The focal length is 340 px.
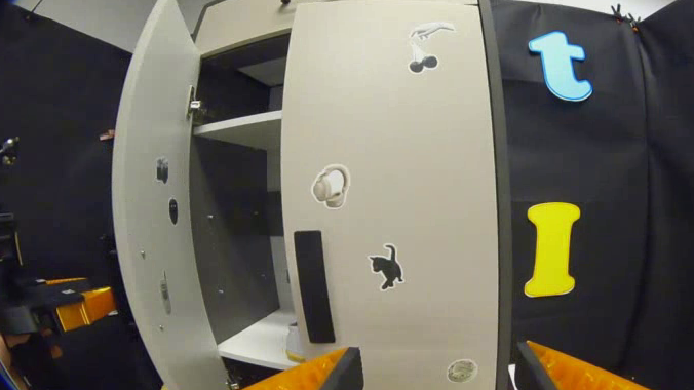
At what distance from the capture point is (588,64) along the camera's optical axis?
805 mm

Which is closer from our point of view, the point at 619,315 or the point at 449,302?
the point at 449,302

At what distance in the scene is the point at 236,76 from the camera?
2.130ft

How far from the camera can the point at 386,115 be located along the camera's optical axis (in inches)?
15.71

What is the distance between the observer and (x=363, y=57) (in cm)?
40.4

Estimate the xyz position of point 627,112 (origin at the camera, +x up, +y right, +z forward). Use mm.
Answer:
(332, 903, 765)

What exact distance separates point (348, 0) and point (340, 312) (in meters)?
0.519

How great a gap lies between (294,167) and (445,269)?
0.236 m

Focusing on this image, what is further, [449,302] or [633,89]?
[633,89]

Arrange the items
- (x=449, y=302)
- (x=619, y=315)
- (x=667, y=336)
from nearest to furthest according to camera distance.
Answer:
(x=449, y=302)
(x=667, y=336)
(x=619, y=315)

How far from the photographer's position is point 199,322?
19.81 inches

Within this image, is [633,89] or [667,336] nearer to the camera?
[667,336]

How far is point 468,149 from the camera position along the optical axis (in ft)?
1.249

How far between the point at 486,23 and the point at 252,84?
533 millimetres

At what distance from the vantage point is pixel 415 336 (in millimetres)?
387

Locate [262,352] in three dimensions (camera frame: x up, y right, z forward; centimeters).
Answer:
(-31.8, -17.3, 53.0)

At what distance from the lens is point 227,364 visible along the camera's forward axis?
0.539 m

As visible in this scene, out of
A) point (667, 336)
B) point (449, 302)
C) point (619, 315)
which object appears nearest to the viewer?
point (449, 302)

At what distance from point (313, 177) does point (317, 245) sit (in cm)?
9.5

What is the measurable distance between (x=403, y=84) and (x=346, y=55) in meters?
0.092

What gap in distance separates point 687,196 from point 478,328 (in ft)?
2.794

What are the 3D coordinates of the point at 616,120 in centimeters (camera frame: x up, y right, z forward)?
(29.1, 84.8, 77.6)

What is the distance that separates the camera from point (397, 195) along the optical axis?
1.294 feet
